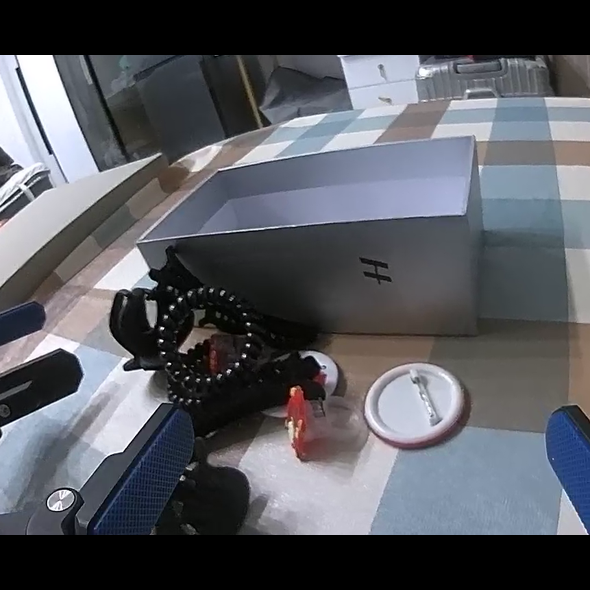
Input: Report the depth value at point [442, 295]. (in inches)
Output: Roughly 6.8 inches.
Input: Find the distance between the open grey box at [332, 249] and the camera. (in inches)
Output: Somewhere near 7.1 inches.
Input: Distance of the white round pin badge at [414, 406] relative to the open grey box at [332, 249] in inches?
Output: I get 2.9 inches.
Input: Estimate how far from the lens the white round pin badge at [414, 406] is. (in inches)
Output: 6.4 inches or so.
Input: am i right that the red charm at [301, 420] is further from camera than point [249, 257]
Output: Nope
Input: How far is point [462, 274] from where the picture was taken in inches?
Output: It's about 6.4 inches away.
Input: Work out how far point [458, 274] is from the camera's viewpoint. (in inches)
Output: The camera is 6.4 inches from point [458, 274].
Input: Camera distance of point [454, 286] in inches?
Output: The camera is 6.6 inches from point [454, 286].
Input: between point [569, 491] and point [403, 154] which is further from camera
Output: It would be point [403, 154].
